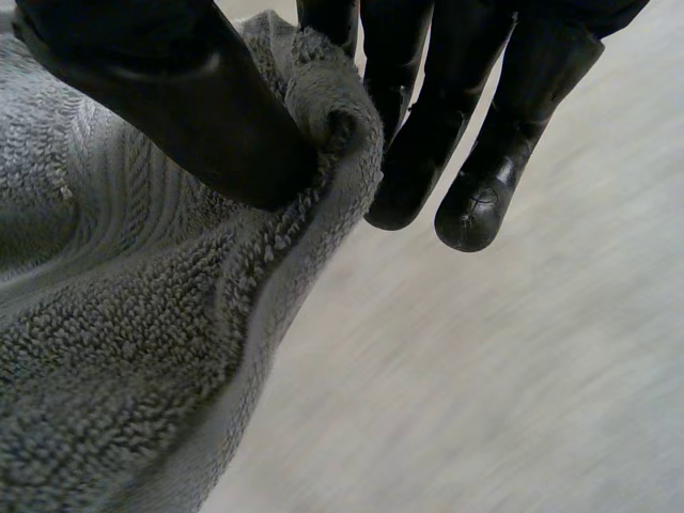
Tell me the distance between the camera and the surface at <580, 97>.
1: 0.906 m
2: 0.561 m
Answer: 2
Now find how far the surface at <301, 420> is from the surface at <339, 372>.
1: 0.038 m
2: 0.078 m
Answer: 2
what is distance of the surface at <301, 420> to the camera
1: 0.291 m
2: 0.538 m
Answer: 2
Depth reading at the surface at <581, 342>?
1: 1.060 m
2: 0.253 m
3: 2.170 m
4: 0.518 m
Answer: 4
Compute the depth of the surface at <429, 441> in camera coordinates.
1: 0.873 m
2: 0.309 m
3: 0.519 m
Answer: 3
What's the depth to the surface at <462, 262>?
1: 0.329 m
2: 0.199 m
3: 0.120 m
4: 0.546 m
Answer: 4
